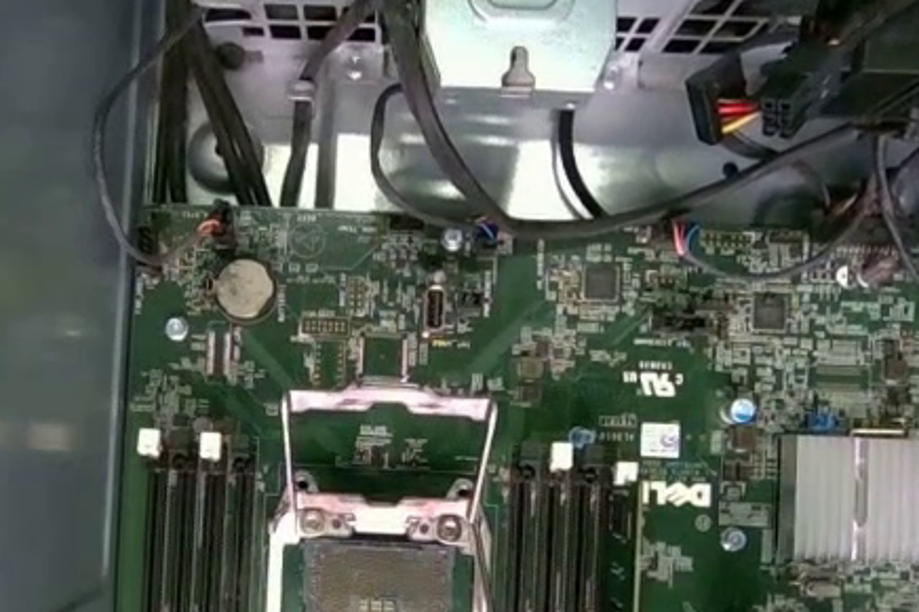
**For a two-finger grasp, how wide is the coin battery?
(A) 2 centimeters (B) 10 centimeters (C) 5 centimeters (D) 1 centimeter**
A

**From the coin battery @ (241, 288), how far is the motherboard @ (620, 342)?
(A) 8 centimeters (B) 4 centimeters (C) 2 centimeters (D) 13 centimeters**
D

